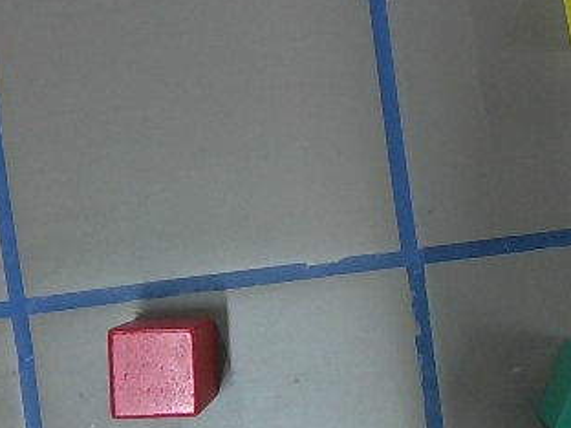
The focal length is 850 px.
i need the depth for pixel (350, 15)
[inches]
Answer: Approximately 20 in
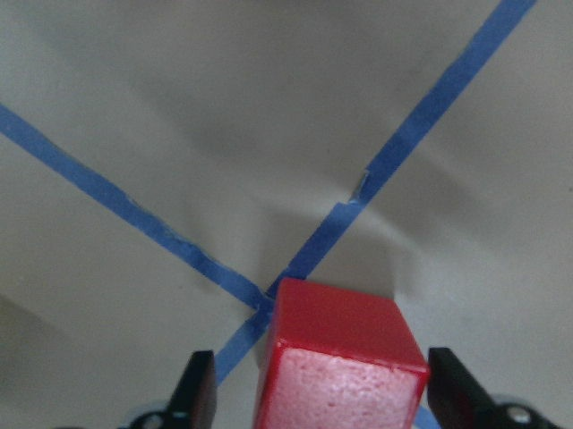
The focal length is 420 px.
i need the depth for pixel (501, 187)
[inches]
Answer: Approximately 6 in
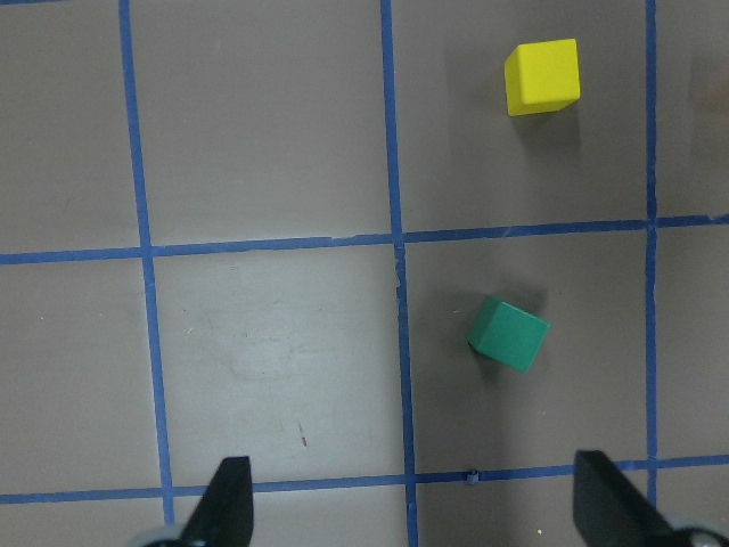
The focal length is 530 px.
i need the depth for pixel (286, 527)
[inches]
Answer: Approximately 21 in
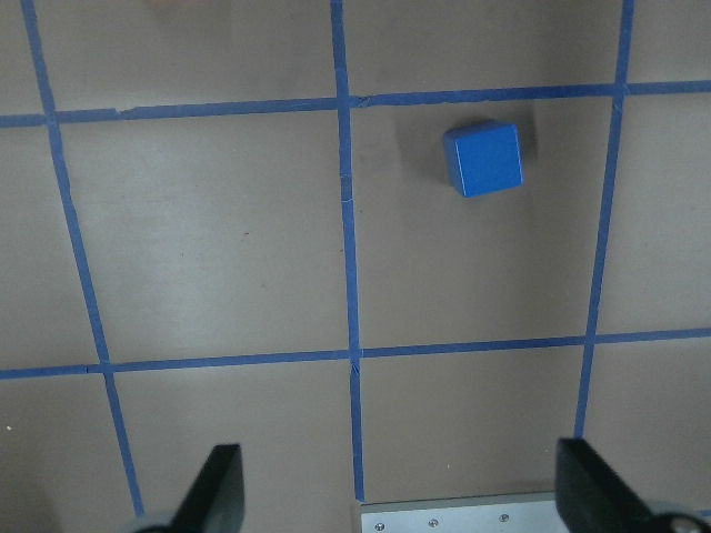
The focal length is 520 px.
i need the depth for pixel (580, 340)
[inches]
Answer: Approximately 20 in
